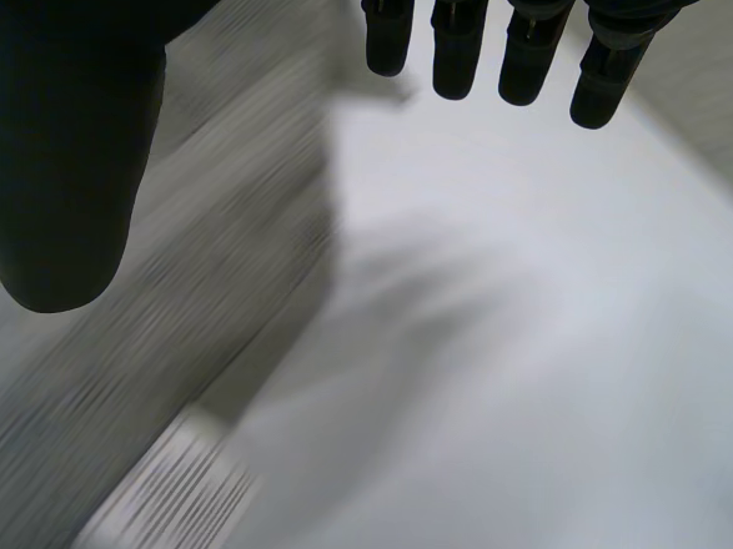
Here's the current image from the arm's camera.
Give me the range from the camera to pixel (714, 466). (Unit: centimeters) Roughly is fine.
28 cm
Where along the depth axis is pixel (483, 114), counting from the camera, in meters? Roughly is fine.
0.40 m
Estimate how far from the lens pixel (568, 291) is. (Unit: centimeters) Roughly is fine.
31 cm
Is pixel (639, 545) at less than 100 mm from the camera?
nope
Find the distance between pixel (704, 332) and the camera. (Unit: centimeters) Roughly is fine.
35 cm
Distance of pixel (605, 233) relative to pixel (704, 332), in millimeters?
99 mm
